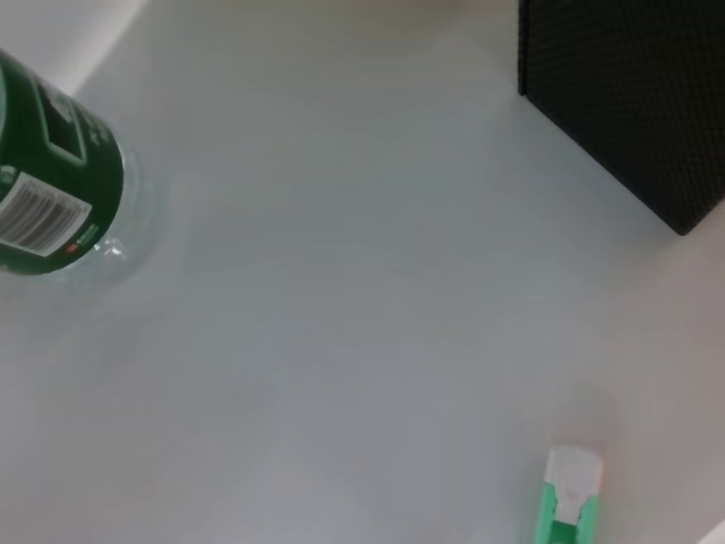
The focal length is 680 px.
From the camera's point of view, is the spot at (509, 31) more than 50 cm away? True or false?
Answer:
false
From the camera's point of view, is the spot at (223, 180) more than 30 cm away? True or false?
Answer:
false
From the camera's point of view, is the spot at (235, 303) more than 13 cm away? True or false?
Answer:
true
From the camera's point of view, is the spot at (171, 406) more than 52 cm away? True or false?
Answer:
false
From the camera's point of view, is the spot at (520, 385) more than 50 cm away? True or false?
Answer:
false
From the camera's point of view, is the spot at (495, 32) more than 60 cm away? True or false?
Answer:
false
